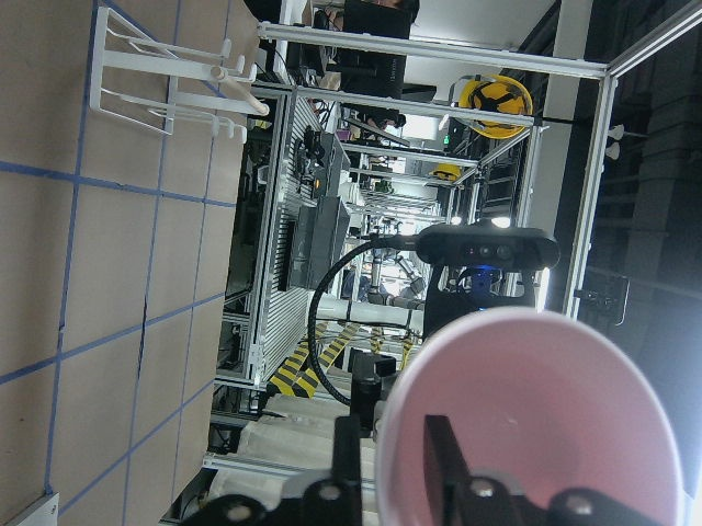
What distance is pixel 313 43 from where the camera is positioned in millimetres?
1350

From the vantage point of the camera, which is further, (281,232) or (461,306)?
(281,232)

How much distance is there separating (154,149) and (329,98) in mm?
1223

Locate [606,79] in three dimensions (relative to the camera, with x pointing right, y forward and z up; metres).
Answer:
(0.620, 1.250, 0.458)

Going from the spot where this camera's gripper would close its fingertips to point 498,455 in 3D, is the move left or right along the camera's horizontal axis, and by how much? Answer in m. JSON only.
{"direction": "right", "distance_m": 0.044}

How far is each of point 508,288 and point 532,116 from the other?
1771 mm

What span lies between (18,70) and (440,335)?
57.7cm

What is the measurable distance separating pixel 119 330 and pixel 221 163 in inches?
19.86

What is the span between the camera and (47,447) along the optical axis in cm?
68.8

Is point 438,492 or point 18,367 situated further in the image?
point 18,367

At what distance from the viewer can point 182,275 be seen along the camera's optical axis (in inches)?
42.21

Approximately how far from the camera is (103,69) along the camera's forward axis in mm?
681

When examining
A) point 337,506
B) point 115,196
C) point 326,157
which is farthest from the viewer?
point 326,157

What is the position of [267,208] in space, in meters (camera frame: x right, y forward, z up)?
(-0.336, 1.962, 0.218)

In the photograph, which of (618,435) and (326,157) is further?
(326,157)

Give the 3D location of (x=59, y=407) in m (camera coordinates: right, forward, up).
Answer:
(-0.406, 0.700, -0.196)

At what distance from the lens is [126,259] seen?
827 mm

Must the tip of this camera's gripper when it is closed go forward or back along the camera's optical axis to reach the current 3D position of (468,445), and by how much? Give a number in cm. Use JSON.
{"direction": "forward", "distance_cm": 3.8}

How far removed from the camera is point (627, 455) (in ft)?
0.560

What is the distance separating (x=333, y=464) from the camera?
0.425ft

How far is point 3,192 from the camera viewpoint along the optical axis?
0.542 metres

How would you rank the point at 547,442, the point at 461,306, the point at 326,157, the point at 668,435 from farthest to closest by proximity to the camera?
the point at 326,157 > the point at 461,306 > the point at 547,442 > the point at 668,435

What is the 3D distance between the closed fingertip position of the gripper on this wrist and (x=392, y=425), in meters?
0.007

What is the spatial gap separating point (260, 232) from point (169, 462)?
1.004 meters

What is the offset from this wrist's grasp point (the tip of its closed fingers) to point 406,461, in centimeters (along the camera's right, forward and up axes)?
(0.5, 0.6, -0.7)

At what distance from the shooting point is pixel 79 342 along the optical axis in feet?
2.381

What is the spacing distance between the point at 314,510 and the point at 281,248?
199.5 centimetres
